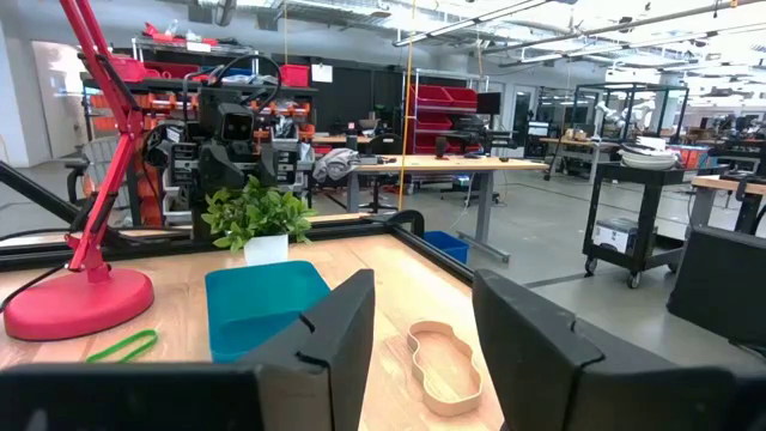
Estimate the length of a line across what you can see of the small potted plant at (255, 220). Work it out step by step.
Actual size ≈ 12.5 cm
Edges: (214, 195), (288, 240)
Apparent size = √((288 - 214)² + (240 - 195)²) = 87 px
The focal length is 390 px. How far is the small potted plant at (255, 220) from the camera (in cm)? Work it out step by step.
Depth = focal length · actual size / apparent size = 390 · 12.5 / 87 = 56.0 cm
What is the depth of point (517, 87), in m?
5.842
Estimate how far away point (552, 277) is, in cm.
278.6
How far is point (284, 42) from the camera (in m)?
5.334
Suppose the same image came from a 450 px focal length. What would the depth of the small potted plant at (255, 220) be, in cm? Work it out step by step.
Depth = focal length · actual size / apparent size = 450 · 12.5 / 87 = 64.7 cm
